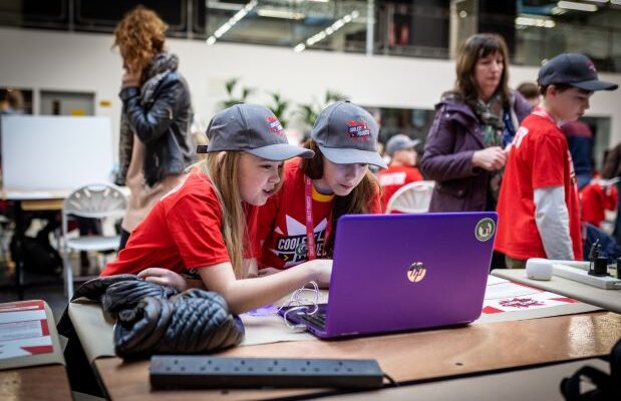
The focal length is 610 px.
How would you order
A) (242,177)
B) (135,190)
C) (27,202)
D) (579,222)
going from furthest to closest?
1. (27,202)
2. (135,190)
3. (579,222)
4. (242,177)

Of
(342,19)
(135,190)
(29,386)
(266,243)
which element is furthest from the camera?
(342,19)

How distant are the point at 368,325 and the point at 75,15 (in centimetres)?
800

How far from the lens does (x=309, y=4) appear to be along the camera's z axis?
916cm

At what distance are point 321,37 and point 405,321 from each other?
8.40m

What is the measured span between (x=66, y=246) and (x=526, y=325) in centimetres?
365

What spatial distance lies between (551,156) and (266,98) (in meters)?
7.18

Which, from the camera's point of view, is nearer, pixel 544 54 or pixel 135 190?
pixel 135 190

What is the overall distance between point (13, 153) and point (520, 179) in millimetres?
3925

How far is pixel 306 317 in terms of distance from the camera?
131 centimetres

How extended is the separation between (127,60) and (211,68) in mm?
5851

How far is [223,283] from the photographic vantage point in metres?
1.30

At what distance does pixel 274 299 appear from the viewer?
1308 millimetres

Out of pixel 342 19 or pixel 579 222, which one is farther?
pixel 342 19

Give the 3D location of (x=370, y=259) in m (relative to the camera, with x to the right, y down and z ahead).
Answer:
(0.11, 0.11, 1.17)

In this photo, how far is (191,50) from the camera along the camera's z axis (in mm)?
8508

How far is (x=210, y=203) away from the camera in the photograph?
4.68 ft

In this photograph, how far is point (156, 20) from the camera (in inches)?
114

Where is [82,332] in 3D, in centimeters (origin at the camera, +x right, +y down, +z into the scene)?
(-45, 26, 120)

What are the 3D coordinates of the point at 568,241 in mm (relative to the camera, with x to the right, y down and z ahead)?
(869, 137, 2061)

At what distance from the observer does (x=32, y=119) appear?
15.6 ft

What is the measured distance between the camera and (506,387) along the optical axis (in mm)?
1018

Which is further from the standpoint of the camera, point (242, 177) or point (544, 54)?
point (544, 54)
